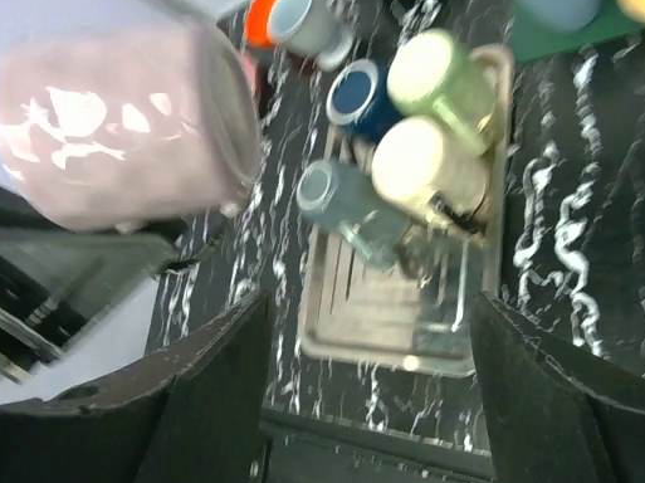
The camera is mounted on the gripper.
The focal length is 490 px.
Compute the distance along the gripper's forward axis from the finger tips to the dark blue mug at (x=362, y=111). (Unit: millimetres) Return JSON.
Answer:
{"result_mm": 356}
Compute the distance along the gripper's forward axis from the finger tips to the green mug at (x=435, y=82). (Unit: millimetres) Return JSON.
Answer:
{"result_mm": 327}
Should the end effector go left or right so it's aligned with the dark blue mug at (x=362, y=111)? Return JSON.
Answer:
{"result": "left"}
